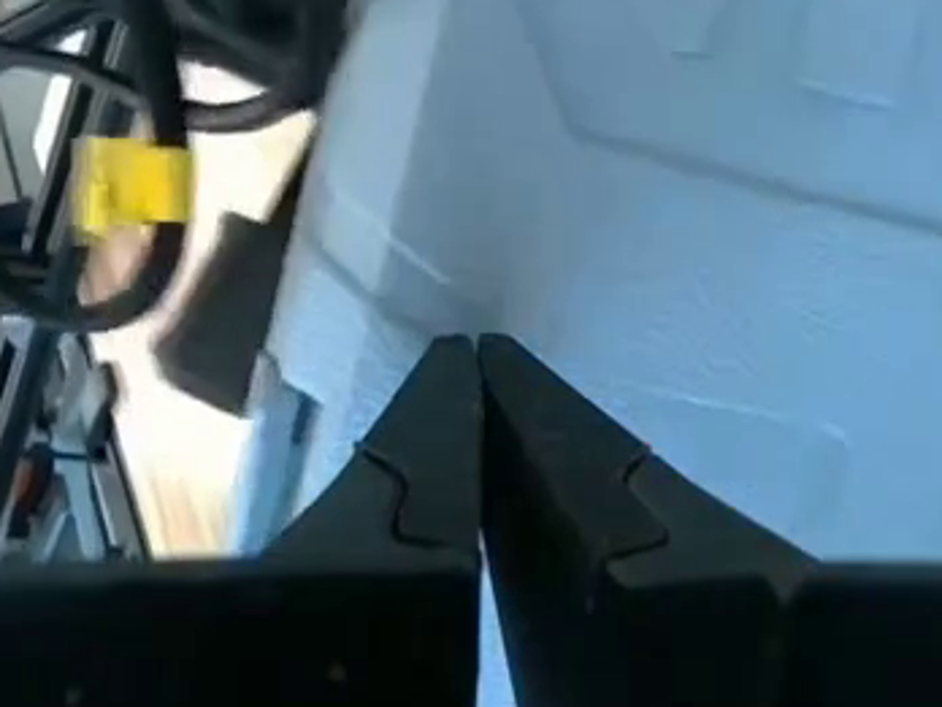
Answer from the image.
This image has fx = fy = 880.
1. In the wrist view, how should the gripper be shifted to sit in line with the ribbed lid at x=767, y=212 (cm)?
Pointing the fingers straight at the ribbed lid at x=767, y=212 calls for a shift of 3.6 cm to the right and 1.7 cm up.
2. Still short of the ribbed lid at x=767, y=212 after the jaws advance 3.5 cm straight ahead?
no
